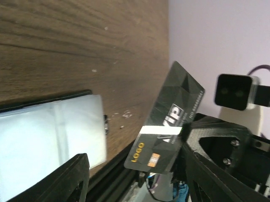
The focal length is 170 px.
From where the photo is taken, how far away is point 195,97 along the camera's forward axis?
13.8 cm

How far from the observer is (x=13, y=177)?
0.137 m

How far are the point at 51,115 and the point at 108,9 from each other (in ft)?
0.659

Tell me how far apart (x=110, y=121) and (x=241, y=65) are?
0.571 metres

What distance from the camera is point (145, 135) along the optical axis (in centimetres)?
12.2

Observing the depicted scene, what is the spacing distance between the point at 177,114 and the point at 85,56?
0.158m

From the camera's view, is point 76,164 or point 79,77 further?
point 79,77

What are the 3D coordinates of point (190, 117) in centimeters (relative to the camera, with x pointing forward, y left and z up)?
(14.2, -4.6, -1.3)

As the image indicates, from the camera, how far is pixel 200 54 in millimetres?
661

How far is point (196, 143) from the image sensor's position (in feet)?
0.482

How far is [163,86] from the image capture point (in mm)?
120

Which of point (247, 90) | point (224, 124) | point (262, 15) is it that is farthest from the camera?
point (262, 15)

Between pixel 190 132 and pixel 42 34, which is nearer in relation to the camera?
pixel 190 132

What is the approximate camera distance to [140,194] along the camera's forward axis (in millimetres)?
415

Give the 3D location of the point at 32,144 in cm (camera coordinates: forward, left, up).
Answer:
(15.0, 9.6, -3.9)

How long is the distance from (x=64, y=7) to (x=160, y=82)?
1.354ft

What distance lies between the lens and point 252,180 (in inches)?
6.43
